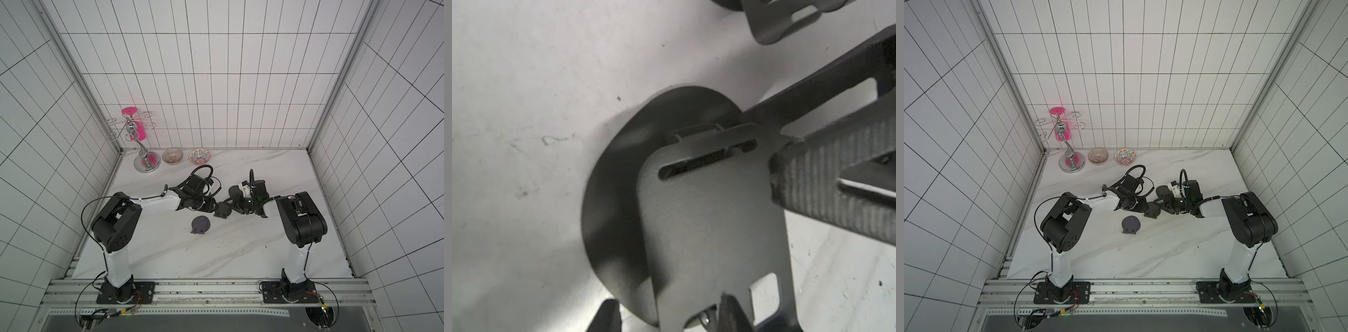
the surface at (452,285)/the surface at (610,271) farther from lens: The surface at (610,271).
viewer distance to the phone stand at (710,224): 0.12 m.
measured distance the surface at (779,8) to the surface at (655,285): 0.10 m.
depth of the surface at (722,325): 0.09 m.
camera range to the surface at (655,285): 0.11 m.
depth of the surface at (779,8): 0.13 m.
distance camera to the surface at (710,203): 0.12 m.
